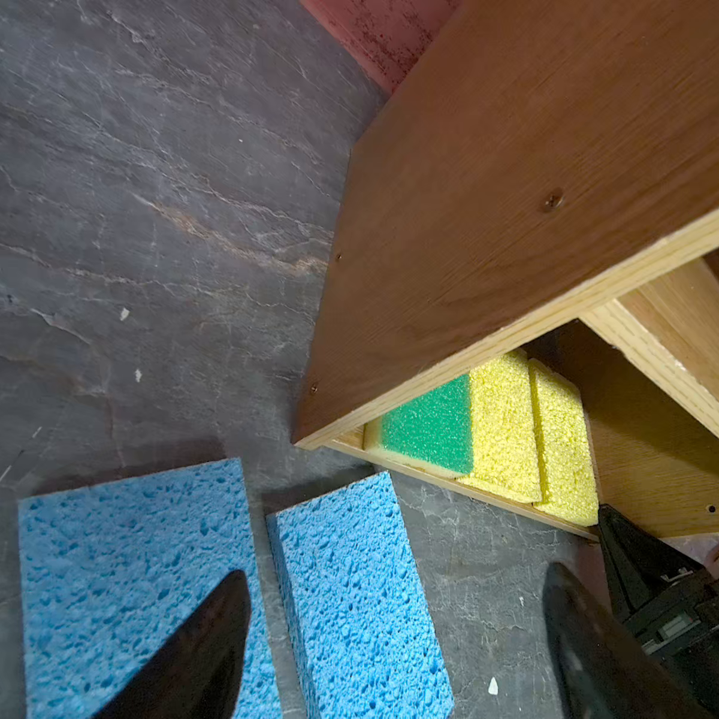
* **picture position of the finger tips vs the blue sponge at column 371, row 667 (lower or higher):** Higher.
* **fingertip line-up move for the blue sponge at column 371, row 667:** Left by 0.4 inches, down by 4.8 inches.
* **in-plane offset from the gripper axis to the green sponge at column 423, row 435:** Right by 0.7 inches, down by 2.2 inches.
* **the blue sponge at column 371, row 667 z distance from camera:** 7.6 inches.
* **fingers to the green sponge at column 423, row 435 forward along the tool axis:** 5.1 inches.
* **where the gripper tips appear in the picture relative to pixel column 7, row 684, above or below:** Above.
